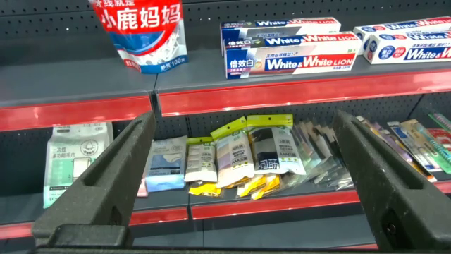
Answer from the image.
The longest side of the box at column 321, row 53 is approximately 220 mm.
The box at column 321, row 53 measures 60 mm across.
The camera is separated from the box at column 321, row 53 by 382 mm.
